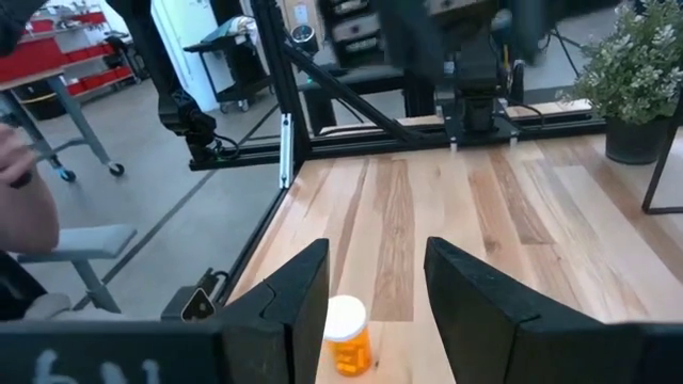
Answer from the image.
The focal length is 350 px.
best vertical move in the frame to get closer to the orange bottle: down
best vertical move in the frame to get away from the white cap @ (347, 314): up
